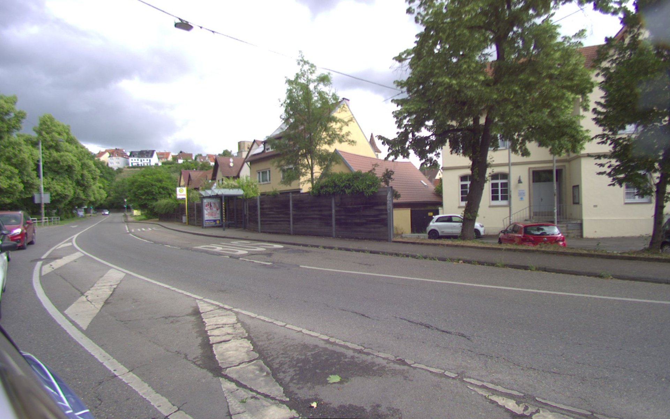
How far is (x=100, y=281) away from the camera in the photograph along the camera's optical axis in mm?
7729

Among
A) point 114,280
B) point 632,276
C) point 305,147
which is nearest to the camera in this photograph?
point 632,276

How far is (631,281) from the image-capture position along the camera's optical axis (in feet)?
21.6

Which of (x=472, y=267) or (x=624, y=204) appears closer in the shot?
(x=472, y=267)

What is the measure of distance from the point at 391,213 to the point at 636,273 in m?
7.46

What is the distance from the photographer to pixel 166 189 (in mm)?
48925

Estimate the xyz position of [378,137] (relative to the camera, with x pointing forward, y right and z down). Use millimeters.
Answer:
(15391, 2149, -3047)

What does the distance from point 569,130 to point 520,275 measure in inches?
302

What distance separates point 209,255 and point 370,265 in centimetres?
662

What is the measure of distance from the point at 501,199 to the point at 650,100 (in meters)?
16.4

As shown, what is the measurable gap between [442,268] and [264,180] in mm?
31600

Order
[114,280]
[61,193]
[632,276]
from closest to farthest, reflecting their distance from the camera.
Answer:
[632,276], [114,280], [61,193]

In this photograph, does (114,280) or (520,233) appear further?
(520,233)

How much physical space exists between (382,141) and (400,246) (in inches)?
202

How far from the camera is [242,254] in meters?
12.6

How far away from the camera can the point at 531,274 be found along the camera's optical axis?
7466mm

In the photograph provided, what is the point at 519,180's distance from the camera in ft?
74.8

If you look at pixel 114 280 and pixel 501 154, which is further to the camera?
pixel 501 154

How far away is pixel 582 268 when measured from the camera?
737 cm

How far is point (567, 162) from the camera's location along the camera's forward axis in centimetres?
2201

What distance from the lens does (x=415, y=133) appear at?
50.2 ft

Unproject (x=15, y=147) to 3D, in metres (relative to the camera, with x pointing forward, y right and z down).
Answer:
(34.11, -30.83, -5.78)

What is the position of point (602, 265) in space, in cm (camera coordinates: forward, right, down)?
(762, 597, 122)
